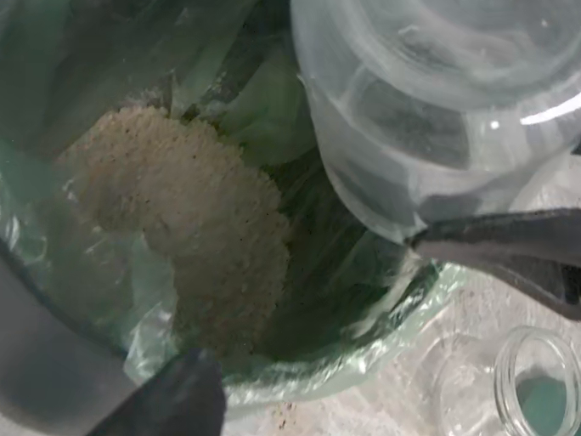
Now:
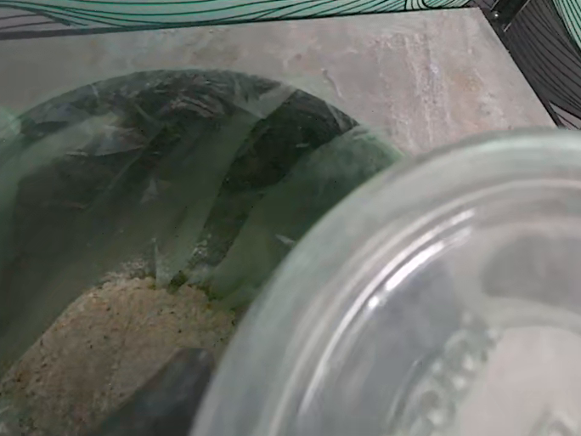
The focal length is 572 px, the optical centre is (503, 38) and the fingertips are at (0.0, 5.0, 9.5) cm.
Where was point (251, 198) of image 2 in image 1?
[269, 41]
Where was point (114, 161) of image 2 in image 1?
out of view
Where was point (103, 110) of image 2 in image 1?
out of view
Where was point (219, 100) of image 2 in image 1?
out of view
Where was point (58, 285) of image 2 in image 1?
[94, 95]
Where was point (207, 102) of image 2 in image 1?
out of view
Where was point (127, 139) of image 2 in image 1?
out of view
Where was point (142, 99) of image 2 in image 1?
out of view
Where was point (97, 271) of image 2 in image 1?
[120, 93]
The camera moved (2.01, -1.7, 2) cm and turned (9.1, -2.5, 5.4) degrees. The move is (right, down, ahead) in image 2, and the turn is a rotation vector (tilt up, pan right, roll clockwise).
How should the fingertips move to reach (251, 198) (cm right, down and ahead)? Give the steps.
Same point in image 1: (269, 41)
Lens distortion: small
Without the rotation = (269, 41) rotated by (-9.1, 2.5, -5.4) degrees = (300, 153)
Disparity in x = 300 − 251 = 49 px
Pixels from centre = 300 − 503 = -203 px
Depth = (focal length × move right − pixels from centre × move ahead) / disparity = (572 × 2.01 − (-203) × 2) / 49 = (1149.72 − (-406)) / 49 = 1555.72 / 49 = 31.7 cm
Right of the camera ≈ -14.0 cm
Down from the camera ≈ 8.3 cm
From the fingertips = (right, down, depth) − fingertips = (-14.0, 8.3, 31.7) − (0.0, 5.0, 9.5) = (-14.0, 3.3, 22.2) cm
Is that point where the fingertips would close? no
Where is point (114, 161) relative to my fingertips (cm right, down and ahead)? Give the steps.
Same point in image 1: out of view, so can't triangulate
Depth by eye ≈ 23.8 cm
Right of the camera ≈ -16.2 cm
Down from the camera ≈ 4.8 cm
From the fingertips = (right, down, depth) − fingertips = (-16.2, 4.8, 23.8) − (0.0, 5.0, 9.5) = (-16.2, -0.2, 14.3) cm
Is that point where the fingertips would close? no
